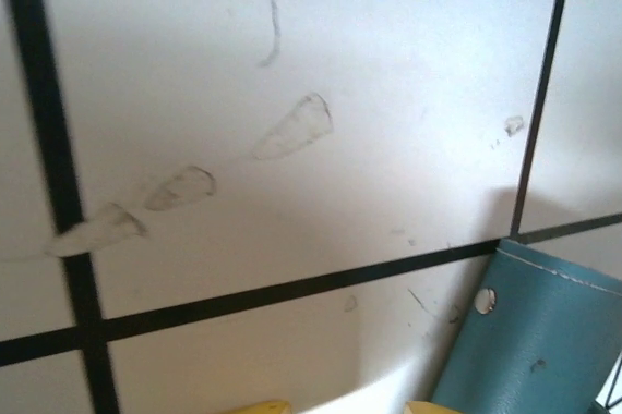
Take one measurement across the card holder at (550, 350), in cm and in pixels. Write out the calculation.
Physical span ≈ 3.6 cm
Opposite edges: (467, 316), (607, 375)
Apparent span = √((607 − 467)² + (375 − 316)²) = 152 px
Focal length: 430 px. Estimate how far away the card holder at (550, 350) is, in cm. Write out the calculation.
Depth = focal length × physical span / apparent span = 430 × 3.6 / 152 = 10.2 cm
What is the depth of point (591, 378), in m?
0.101
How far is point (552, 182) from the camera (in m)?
0.117
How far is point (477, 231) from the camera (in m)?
0.107
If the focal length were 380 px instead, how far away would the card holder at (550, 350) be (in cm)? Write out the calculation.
Depth = focal length × physical span / apparent span = 380 × 3.6 / 152 = 9.0 cm
